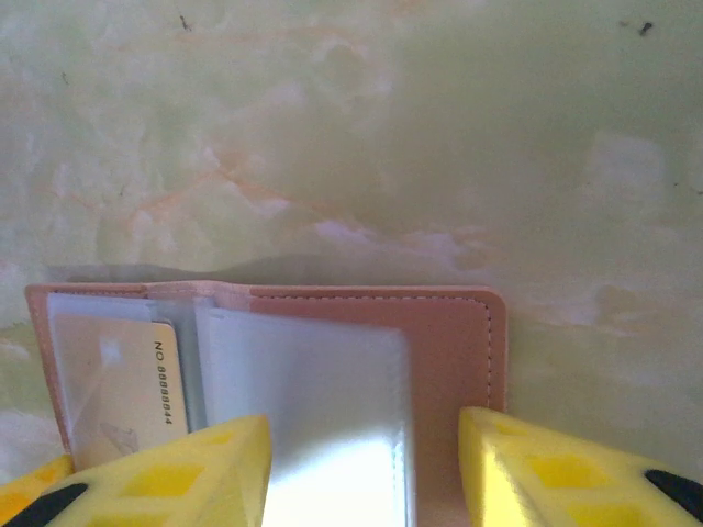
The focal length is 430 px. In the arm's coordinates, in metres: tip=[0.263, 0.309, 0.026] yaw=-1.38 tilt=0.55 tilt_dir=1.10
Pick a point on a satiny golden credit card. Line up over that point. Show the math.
Satiny golden credit card: pixel (118, 367)
Going straight down, the gripper lands at: (377, 415)
Offset right in the picture ≈ -0.087 m
Offset up in the picture ≈ 0.001 m
Picture right, in the arm's axes = (cos(yaw), sin(yaw)) = (cos(-1.38), sin(-1.38)) = (0.190, -0.982)
Picture up, in the arm's axes = (-sin(yaw), cos(yaw)) = (0.982, 0.190)
Move = offset right × picture right + offset up × picture up = -0.087 × (0.190, -0.982) + 0.001 × (0.982, 0.190) = (-0.016, 0.086) m
New position = tip + move = (0.263, 0.309) + (-0.016, 0.086) = (0.247, 0.395) m
Length of the move = √((-0.016)² + 0.086²) = 0.087 m
Lined up already (within 0.02 m)? 0.087 ≥ 0.02, so no
